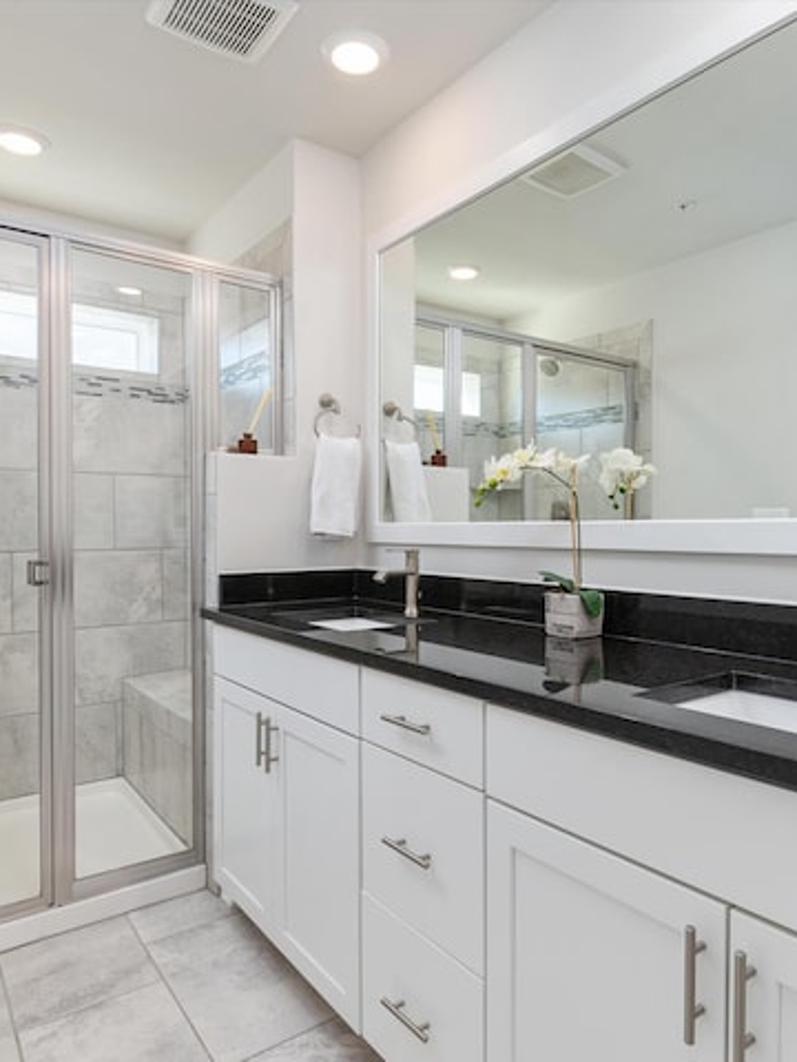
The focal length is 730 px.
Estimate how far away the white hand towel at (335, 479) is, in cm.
235.7
